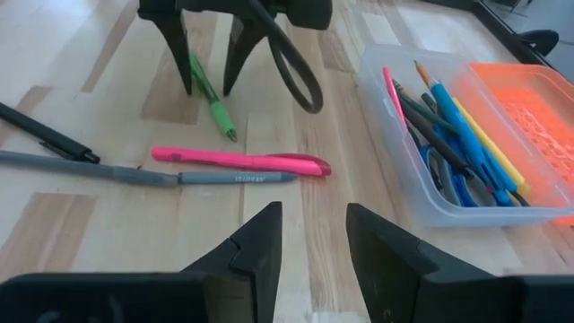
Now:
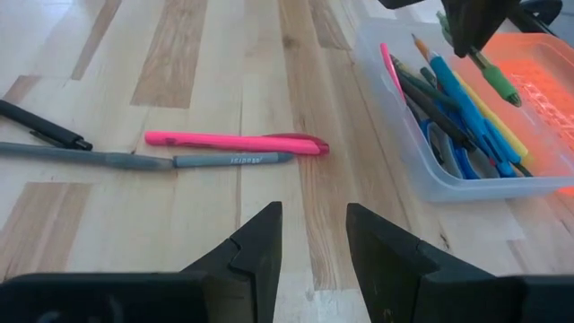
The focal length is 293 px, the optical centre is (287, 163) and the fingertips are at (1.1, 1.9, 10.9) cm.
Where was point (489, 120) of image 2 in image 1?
[486, 148]
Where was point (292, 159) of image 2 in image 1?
[295, 179]
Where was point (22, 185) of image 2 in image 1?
[29, 195]
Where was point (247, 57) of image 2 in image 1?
[253, 77]
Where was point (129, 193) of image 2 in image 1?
[134, 207]
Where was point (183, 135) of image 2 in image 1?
[189, 151]
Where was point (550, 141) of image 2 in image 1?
[546, 171]
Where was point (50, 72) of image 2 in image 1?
[62, 83]
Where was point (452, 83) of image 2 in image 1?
[451, 110]
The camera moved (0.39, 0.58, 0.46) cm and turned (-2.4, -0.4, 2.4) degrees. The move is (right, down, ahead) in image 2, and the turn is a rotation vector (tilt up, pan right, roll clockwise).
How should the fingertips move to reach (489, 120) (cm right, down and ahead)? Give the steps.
In image 1: (486, 148)
Lens distortion: small
Without the rotation = (486, 148) rotated by (2.4, 0.4, -2.4) degrees = (489, 127)
Shift in y = 127 − 120 = 7 px, too small to triangulate
Depth by eye ≈ 25.4 cm
Right of the camera ≈ 17.7 cm
Down from the camera ≈ -3.8 cm
From the fingertips = (right, down, depth) − fingertips = (17.7, -3.8, 25.4) − (1.1, 1.9, 10.9) = (16.6, -5.7, 14.5) cm
If I closed now, would that point be between the fingertips? no
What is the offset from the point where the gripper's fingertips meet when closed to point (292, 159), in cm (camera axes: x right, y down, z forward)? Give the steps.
In image 1: (295, 179)
Lens distortion: small
Without the rotation = (295, 179) rotated by (2.4, 0.4, -2.4) degrees = (297, 166)
Shift in y = 166 − 159 = 7 px, too small to triangulate
Depth by eye ≈ 22.8 cm
Right of the camera = (x − centre x) × depth / focal length = (292 − 287) × 22.8 / 293 = 0.4 cm
Down from the camera = (y − centre y) × depth / focal length = (159 − 163) × 22.8 / 293 = -0.3 cm
From the fingertips = (right, down, depth) − fingertips = (0.4, -0.3, 22.8) − (1.1, 1.9, 10.9) = (-0.7, -2.2, 11.9) cm
If I closed now, would that point be between the fingertips? no
